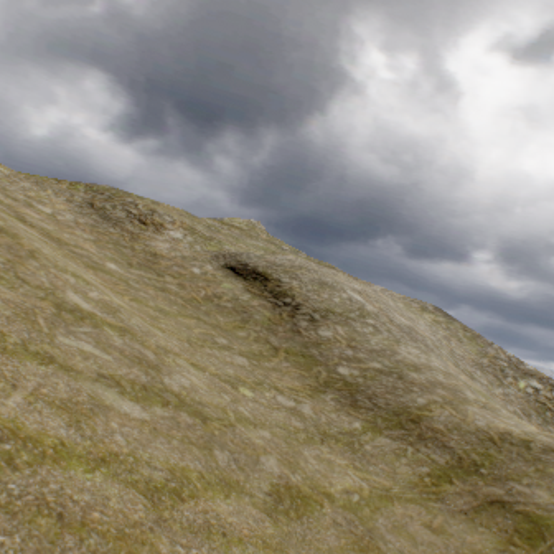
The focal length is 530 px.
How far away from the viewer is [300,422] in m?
17.5

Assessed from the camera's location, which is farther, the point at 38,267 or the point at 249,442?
the point at 38,267

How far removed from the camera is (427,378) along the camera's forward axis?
80.4 feet

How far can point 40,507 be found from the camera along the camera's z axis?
720cm

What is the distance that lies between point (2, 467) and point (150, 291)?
17.8 meters

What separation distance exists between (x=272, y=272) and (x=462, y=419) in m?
16.9

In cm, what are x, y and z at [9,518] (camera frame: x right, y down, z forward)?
(-344, 313, 677)

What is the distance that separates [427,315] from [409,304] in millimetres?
1936

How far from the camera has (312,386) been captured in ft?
69.5

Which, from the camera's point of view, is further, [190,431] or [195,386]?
[195,386]

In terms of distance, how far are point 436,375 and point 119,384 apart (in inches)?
699

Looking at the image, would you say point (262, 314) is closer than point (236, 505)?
No

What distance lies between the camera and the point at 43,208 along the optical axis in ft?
105

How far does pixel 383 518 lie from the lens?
13.3 m

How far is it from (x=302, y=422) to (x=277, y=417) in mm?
1206

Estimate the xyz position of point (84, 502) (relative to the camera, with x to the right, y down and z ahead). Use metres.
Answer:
(-2.82, 3.34, 7.74)

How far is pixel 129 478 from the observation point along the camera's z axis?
9.18 metres

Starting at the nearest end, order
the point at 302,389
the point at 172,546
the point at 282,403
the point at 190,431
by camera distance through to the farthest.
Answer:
the point at 172,546 → the point at 190,431 → the point at 282,403 → the point at 302,389

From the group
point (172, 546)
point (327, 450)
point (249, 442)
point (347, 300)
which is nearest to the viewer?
point (172, 546)

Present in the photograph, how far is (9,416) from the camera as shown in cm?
846

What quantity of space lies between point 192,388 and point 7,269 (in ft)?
18.7

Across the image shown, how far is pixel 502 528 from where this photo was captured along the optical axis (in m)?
14.5

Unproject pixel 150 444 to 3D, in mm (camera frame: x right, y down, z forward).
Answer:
(-2554, 3438, 10693)
